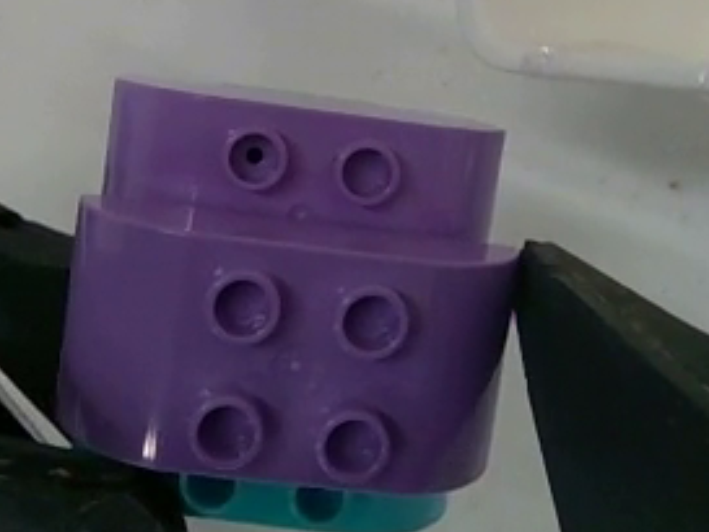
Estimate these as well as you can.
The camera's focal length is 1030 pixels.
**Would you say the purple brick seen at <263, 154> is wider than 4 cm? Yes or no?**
No

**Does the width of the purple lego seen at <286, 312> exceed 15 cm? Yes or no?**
No

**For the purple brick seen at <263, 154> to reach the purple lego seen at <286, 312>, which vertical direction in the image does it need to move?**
Down

